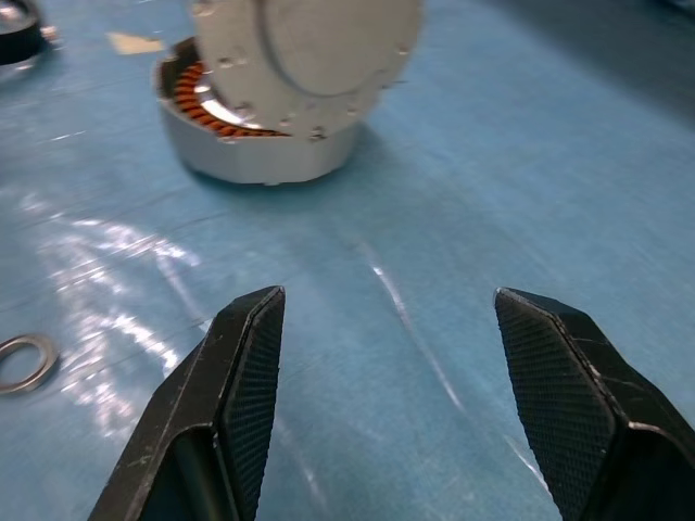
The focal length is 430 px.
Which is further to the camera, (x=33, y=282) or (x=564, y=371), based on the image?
(x=33, y=282)

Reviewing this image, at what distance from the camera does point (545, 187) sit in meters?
0.23

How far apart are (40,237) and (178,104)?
7.7cm

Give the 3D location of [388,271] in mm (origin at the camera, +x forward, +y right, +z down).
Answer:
(180, 20, 3)

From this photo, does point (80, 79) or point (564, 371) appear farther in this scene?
point (80, 79)

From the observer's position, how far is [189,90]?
0.18 meters

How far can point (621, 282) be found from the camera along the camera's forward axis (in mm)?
196

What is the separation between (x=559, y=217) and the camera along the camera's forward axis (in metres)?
0.21

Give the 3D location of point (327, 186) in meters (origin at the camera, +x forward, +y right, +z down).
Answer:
(0.205, -0.007, -0.037)

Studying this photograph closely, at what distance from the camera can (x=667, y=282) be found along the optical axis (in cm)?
20.0

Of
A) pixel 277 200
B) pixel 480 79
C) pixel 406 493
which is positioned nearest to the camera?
pixel 406 493

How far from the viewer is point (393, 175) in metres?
0.22

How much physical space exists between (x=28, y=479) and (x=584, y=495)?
0.457ft

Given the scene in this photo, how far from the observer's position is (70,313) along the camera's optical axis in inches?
5.92

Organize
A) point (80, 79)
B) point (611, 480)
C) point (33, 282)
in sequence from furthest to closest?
1. point (80, 79)
2. point (33, 282)
3. point (611, 480)

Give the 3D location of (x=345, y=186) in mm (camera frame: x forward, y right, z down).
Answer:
(207, 2, -37)

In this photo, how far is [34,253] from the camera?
163mm

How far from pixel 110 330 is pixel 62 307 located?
0.79 inches

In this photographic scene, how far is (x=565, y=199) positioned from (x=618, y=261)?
0.04 metres

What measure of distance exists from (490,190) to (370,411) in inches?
5.28

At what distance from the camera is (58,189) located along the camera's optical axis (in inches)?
7.19

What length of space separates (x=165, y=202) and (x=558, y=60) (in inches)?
11.68

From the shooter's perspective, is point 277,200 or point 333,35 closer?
point 333,35
